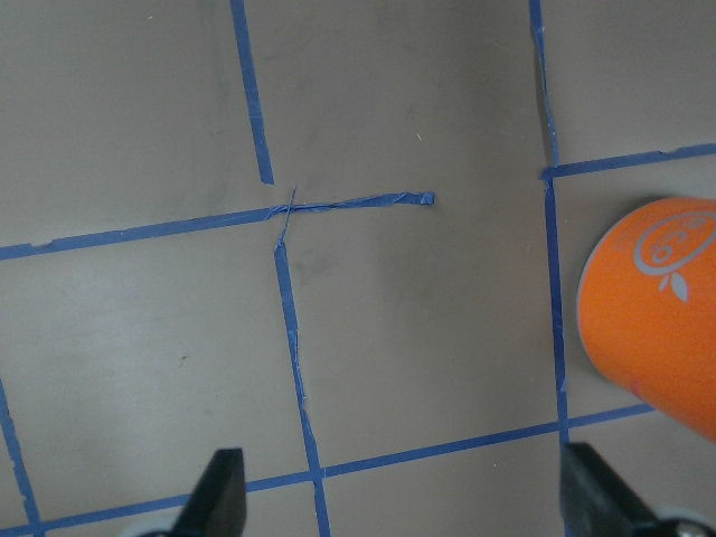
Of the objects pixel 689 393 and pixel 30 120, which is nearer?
pixel 689 393

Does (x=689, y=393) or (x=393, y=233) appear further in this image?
(x=393, y=233)

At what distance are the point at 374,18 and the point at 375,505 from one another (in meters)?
0.425

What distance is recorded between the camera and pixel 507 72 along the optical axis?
0.430 meters

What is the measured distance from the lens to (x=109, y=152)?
0.403 m

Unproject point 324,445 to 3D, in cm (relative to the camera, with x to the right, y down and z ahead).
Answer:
(-3.1, 15.8, 46.7)

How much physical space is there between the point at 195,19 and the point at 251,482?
0.389 metres

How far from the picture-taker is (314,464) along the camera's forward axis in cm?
46.9

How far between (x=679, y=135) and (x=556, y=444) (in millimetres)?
304

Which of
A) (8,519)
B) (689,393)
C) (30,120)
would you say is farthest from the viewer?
(8,519)

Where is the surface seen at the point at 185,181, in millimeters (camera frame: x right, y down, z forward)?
(-139, -71, 413)

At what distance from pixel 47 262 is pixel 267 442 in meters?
0.235

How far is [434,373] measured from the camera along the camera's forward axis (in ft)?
1.537

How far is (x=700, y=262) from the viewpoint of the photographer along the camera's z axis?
344mm

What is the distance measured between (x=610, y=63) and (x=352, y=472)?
42.4 cm

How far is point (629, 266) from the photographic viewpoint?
0.404m

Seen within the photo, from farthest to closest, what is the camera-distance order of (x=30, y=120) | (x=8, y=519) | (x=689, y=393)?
(x=8, y=519) > (x=30, y=120) > (x=689, y=393)

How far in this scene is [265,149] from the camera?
41.7cm

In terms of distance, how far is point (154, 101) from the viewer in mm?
401

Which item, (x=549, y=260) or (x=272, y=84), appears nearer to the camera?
(x=272, y=84)

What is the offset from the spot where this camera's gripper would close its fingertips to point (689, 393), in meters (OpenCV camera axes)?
(0.205, 0.023, 0.179)

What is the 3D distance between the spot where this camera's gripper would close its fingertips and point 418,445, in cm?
33.8

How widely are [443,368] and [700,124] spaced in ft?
1.037

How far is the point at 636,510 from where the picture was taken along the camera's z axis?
0.363ft

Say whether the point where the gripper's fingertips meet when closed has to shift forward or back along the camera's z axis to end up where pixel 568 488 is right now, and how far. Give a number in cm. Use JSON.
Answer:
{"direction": "back", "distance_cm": 2.1}

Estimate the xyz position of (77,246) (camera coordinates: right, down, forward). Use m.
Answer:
(-0.224, -0.019, 0.412)

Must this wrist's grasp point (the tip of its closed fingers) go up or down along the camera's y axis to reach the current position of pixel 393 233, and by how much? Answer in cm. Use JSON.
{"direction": "up", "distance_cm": 8.9}
